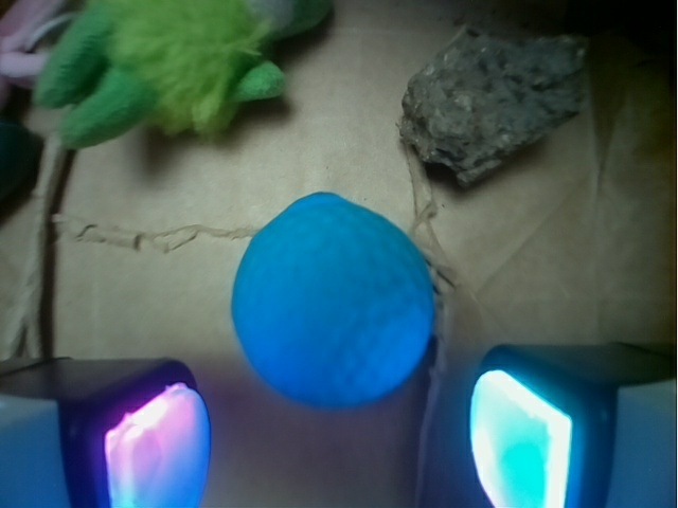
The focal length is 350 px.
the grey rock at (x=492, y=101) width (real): 3.9 cm
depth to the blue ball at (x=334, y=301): 5.7 cm
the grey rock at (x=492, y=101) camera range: 7.1 cm
